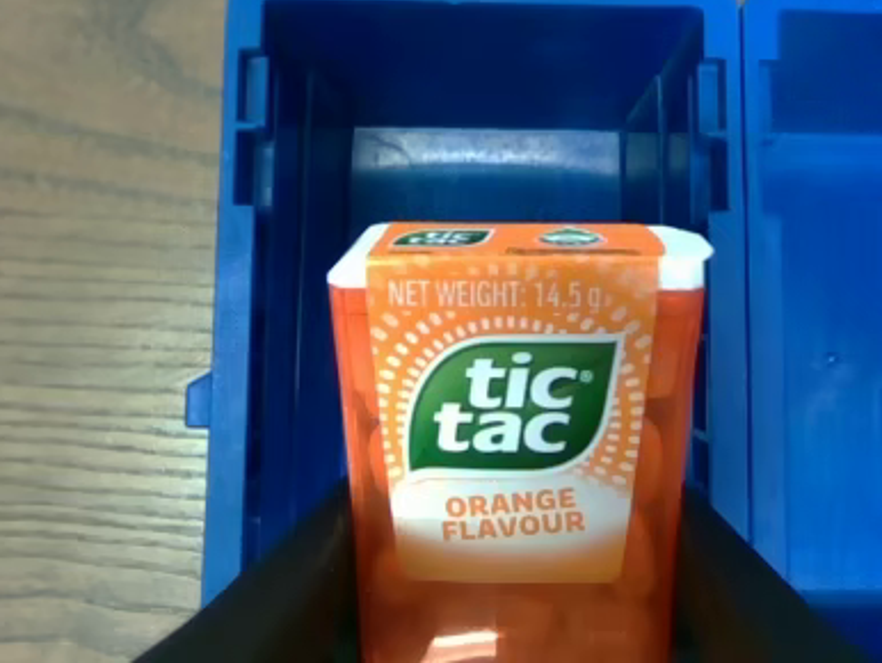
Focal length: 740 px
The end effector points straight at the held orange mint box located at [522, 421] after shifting 0 inches right and 1 inch up.
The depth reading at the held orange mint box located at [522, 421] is 3 inches.
